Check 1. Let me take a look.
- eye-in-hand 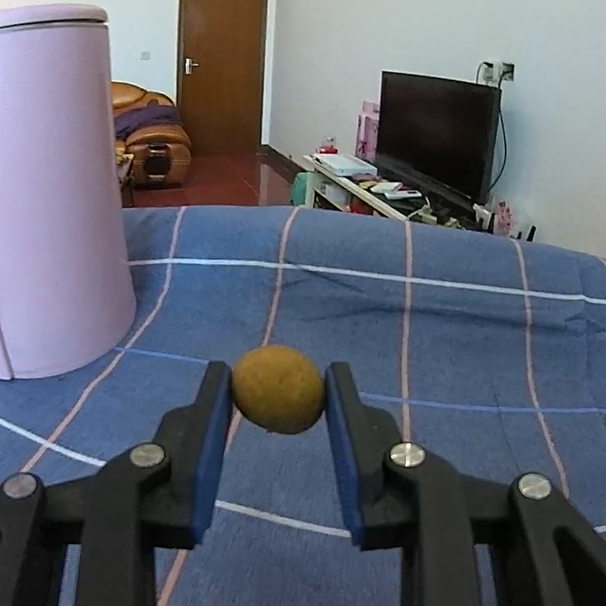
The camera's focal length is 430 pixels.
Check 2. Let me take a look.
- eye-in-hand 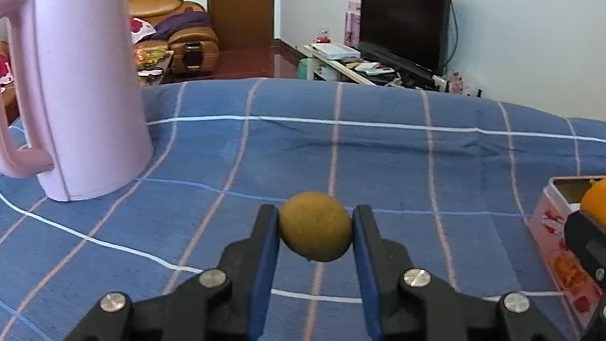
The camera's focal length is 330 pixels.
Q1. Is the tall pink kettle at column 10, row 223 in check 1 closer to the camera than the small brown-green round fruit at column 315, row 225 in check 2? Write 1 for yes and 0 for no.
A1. 0

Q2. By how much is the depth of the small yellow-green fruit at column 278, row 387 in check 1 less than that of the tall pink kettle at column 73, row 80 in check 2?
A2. 0.107 m

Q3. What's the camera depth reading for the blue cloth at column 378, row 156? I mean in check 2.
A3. 0.303 m

